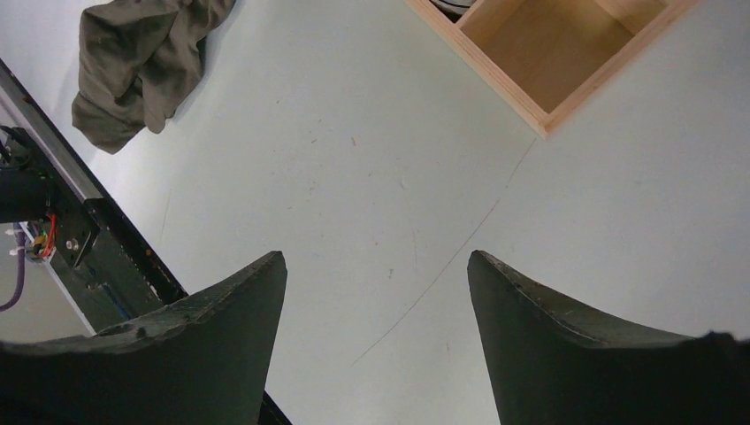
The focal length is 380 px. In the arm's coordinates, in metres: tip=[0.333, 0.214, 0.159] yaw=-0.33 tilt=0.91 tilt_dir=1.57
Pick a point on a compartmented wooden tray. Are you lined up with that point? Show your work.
Compartmented wooden tray: pixel (545, 48)
Spot straight below the gripper: (453, 230)
Error right in the image ≈ 0.062 m
Error up in the image ≈ 0.123 m
Image right, in the arm's axes = (cos(yaw), sin(yaw)) = (cos(-0.33), sin(-0.33)) = (0.946, -0.324)
Image up, in the arm's axes = (-sin(yaw), cos(yaw)) = (0.324, 0.946)
Move = error right * image right + error up * image up = 0.062 * (0.946, -0.324) + 0.123 * (0.324, 0.946) = (0.099, 0.096) m
Goal = tip + move = (0.333, 0.214) + (0.099, 0.096) = (0.432, 0.310) m
Distance to move = sqrt(0.099^2 + 0.096^2) = 0.138 m
Lined up (within 0.02 m)? 0.138 >= 0.02, so no
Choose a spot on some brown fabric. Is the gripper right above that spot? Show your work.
Brown fabric: pixel (141, 34)
Spot straight below the gripper: (453, 230)
Error right in the image ≈ -0.286 m
Error up in the image ≈ 0.178 m
Image right, in the arm's axes = (cos(yaw), sin(yaw)) = (cos(-0.33), sin(-0.33)) = (0.946, -0.324)
Image up, in the arm's axes = (-sin(yaw), cos(yaw)) = (0.324, 0.946)
Move = error right * image right + error up * image up = -0.286 * (0.946, -0.324) + 0.178 * (0.324, 0.946) = (-0.213, 0.261) m
Goal = tip + move = (0.333, 0.214) + (-0.213, 0.261) = (0.120, 0.475) m
Distance to move = sqrt((-0.213)^2 + 0.261^2) = 0.337 m
Lined up (within 0.02 m)? 0.337 >= 0.02, so no
